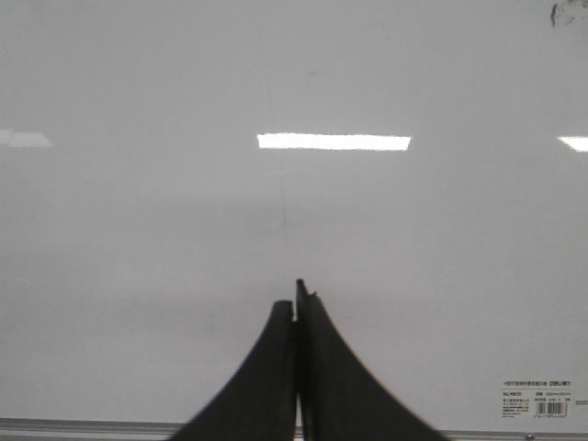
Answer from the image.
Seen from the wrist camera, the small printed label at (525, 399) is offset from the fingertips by 163 millimeters to the right.
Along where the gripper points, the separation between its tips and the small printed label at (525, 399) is 160 millimeters.
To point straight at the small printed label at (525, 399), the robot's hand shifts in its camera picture down.
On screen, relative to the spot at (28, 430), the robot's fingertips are higher.
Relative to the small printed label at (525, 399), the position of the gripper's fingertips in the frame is higher.
